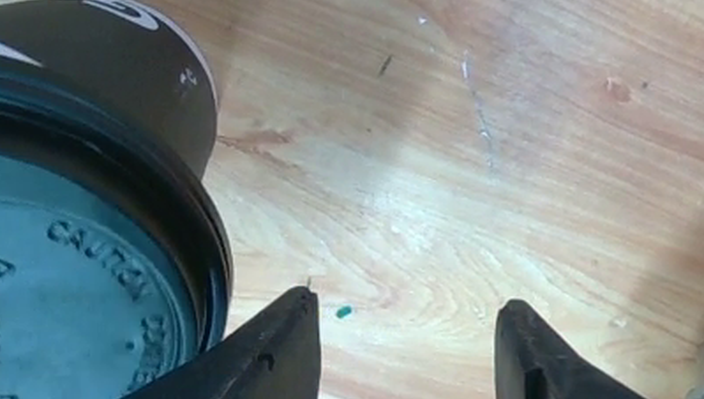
Distance of the surface at (x=180, y=105) from the lens, in millimetres? Tell me briefly.
175 mm, roughly.

Let me know how far beyond the surface at (x=122, y=260) the surface at (x=673, y=364) sits along the viewing direction. I need it in millimetres. Tell me briefly.
Around 138 mm, I think.

How far into the scene is the surface at (x=274, y=221), counting from the camera, in millimetres? Tell me briefly.
Roughly 253 mm from the viewpoint.

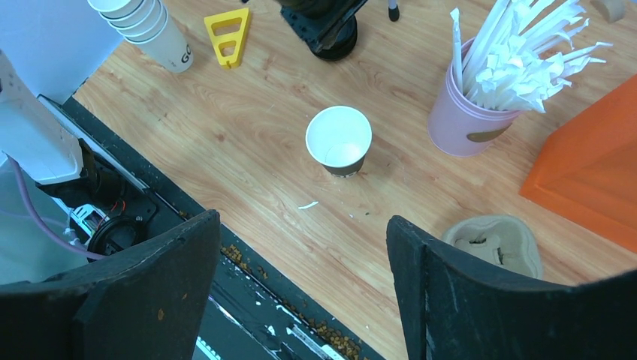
Distance of the surface at (x=39, y=247) from the lens, in millimetres? Tell me briefly.
589 mm, roughly.

Let me know how far beyond the surface at (x=295, y=298) the surface at (x=51, y=39) sits along the viewing direction. I need it in millimetres. Tell me briefly.
Around 147 mm, I think.

How far into the scene is the surface at (x=510, y=61), counting from the camera, in millimetres? Tell me briefly.
Roughly 294 mm from the viewpoint.

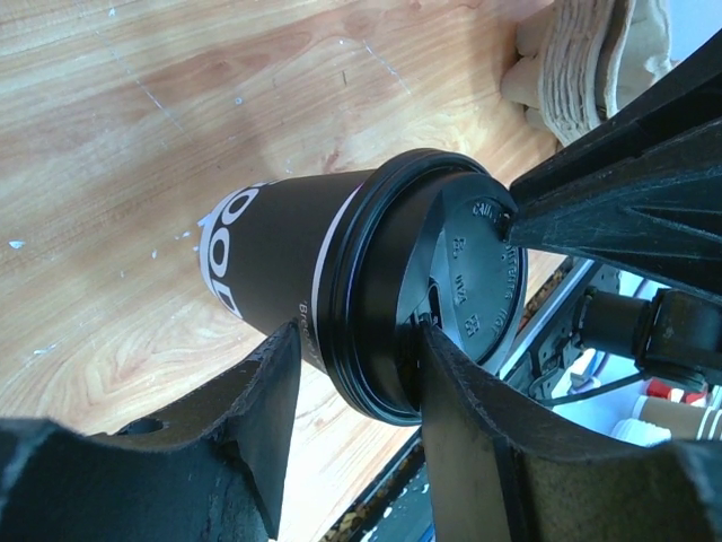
Distance of the surface at (x=556, y=314) from the lens, in millimetres? Tell me briefly.
484 mm, roughly.

How far into the scene is the surface at (x=252, y=54), counting from the camera, in millimetres? Tell me briefly.
Roughly 216 mm from the viewpoint.

